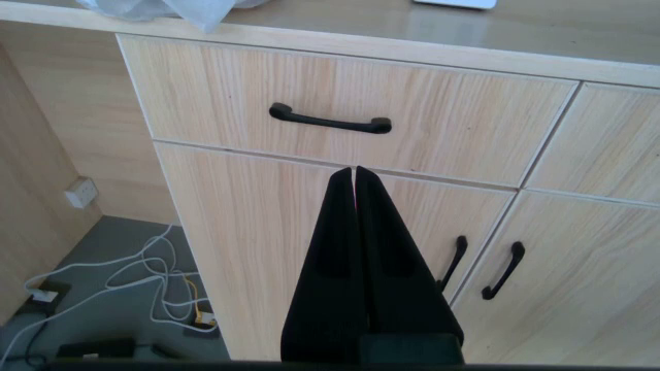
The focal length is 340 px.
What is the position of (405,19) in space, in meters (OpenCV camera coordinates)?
(0.070, -0.163, 0.322)

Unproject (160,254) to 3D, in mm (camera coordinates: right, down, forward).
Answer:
(-617, 226, 1217)

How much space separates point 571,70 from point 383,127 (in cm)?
15.8

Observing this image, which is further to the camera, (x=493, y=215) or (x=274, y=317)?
(x=274, y=317)

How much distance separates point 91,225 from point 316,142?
50.81 inches

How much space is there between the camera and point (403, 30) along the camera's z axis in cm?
29.8

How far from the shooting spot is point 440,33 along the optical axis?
0.973ft

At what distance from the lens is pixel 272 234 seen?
0.48 m

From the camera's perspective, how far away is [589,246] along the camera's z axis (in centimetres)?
41.1

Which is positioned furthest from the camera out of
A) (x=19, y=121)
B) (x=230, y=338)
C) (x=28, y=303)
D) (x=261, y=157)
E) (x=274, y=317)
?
(x=28, y=303)

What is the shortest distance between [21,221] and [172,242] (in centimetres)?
43.0

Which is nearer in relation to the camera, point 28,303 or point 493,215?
point 493,215

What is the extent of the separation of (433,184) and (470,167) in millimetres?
43

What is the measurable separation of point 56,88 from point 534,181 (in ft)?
3.94

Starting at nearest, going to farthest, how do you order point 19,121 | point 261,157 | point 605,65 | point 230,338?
point 605,65, point 261,157, point 230,338, point 19,121

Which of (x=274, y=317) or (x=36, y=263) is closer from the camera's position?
(x=274, y=317)

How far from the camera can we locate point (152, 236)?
1.26 metres

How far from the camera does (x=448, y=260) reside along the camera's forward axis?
18.25 inches

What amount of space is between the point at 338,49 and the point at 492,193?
226mm

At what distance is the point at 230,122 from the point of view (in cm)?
36.0

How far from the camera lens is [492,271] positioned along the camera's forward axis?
46.5 centimetres

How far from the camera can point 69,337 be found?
3.365 ft

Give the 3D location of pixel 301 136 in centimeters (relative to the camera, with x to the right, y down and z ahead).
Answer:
(-3.2, -5.8, 35.9)
